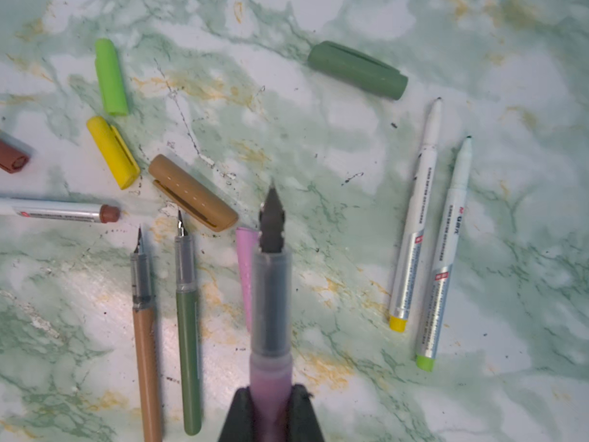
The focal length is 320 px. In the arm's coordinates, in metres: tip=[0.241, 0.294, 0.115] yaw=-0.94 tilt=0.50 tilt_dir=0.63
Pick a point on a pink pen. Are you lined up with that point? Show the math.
Pink pen: at (272, 359)
Spot straight below the gripper: (261, 404)
Gap right in the picture ~ 0.003 m
Gap up in the picture ~ 0.018 m
Picture right, in the arm's axes = (cos(yaw), sin(yaw)) = (cos(-0.94), sin(-0.94)) = (0.590, -0.808)
Picture up, in the arm's axes = (-sin(yaw), cos(yaw)) = (0.808, 0.590)
Move = gap right * picture right + gap up * picture up = 0.003 * (0.590, -0.808) + 0.018 * (0.808, 0.590) = (0.016, 0.008) m
Target = tip + move = (0.241, 0.294) + (0.016, 0.008) = (0.257, 0.302) m
Distance to move = sqrt(0.016**2 + 0.008**2) = 0.018 m
Lined up (within 0.02 m)? 0.018 < 0.02, so yes
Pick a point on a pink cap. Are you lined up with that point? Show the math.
Pink cap: at (246, 236)
Spot straight below the gripper: (261, 404)
Gap right in the picture ~ -0.008 m
Gap up in the picture ~ 0.044 m
Picture right, in the arm's axes = (cos(yaw), sin(yaw)) = (cos(-0.94), sin(-0.94)) = (0.590, -0.808)
Picture up, in the arm's axes = (-sin(yaw), cos(yaw)) = (0.808, 0.590)
Move = gap right * picture right + gap up * picture up = -0.008 * (0.590, -0.808) + 0.044 * (0.808, 0.590) = (0.031, 0.032) m
Target = tip + move = (0.241, 0.294) + (0.031, 0.032) = (0.272, 0.326) m
Distance to move = sqrt(0.031**2 + 0.032**2) = 0.045 m
Lined up (within 0.02 m)? 0.045 >= 0.02, so no
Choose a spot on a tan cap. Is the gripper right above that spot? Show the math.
Tan cap: at (175, 182)
Spot straight below the gripper: (261, 404)
Gap right in the picture ~ -0.048 m
Gap up in the picture ~ 0.073 m
Picture right, in the arm's axes = (cos(yaw), sin(yaw)) = (cos(-0.94), sin(-0.94)) = (0.590, -0.808)
Picture up, in the arm's axes = (-sin(yaw), cos(yaw)) = (0.808, 0.590)
Move = gap right * picture right + gap up * picture up = -0.048 * (0.590, -0.808) + 0.073 * (0.808, 0.590) = (0.031, 0.082) m
Target = tip + move = (0.241, 0.294) + (0.031, 0.082) = (0.272, 0.376) m
Distance to move = sqrt(0.031**2 + 0.082**2) = 0.088 m
Lined up (within 0.02 m)? 0.088 >= 0.02, so no
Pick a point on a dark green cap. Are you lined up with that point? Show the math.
Dark green cap: at (333, 59)
Spot straight below the gripper: (261, 404)
Gap right in the picture ~ 0.041 m
Gap up in the picture ~ 0.140 m
Picture right, in the arm's axes = (cos(yaw), sin(yaw)) = (cos(-0.94), sin(-0.94)) = (0.590, -0.808)
Picture up, in the arm's axes = (-sin(yaw), cos(yaw)) = (0.808, 0.590)
Move = gap right * picture right + gap up * picture up = 0.041 * (0.590, -0.808) + 0.140 * (0.808, 0.590) = (0.137, 0.049) m
Target = tip + move = (0.241, 0.294) + (0.137, 0.049) = (0.378, 0.343) m
Distance to move = sqrt(0.137**2 + 0.049**2) = 0.145 m
Lined up (within 0.02 m)? 0.145 >= 0.02, so no
